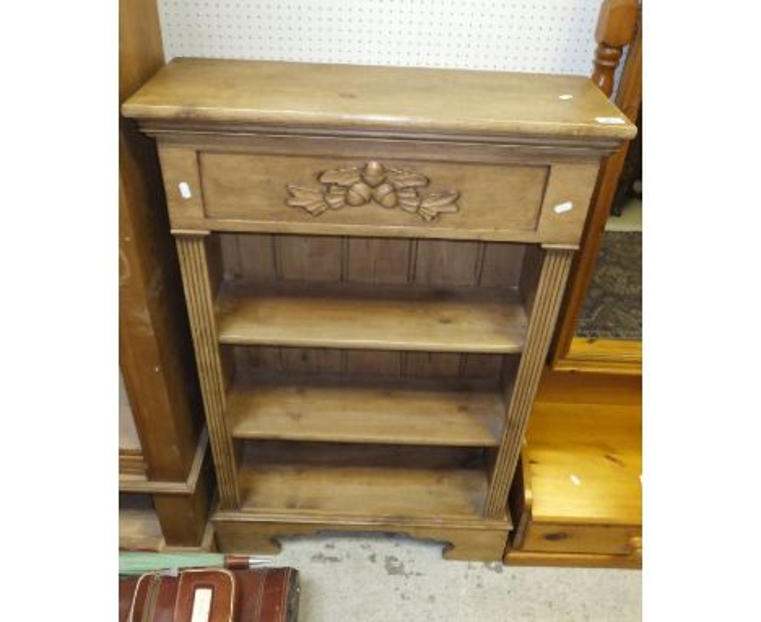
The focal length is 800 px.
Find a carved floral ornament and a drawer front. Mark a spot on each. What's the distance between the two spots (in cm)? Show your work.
Carved floral ornament: pixel (373, 191), depth ≈ 126.8 cm
Drawer front: pixel (374, 189), depth ≈ 126.7 cm
Difference across the image ≈ 0.4 cm
Depth difference = 126.8 − 126.7 = 0.1 cm
Distance = √(difference across the image² + depth difference²) = √(0.4² + 0.1²) = 0.4 cm
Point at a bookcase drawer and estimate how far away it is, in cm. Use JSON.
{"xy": [371, 192], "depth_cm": 126.8}
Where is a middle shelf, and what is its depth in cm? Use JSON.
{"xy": [373, 318], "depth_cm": 152.4}
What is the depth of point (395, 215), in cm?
129.6
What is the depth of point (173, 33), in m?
1.44
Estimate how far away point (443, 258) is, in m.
1.59
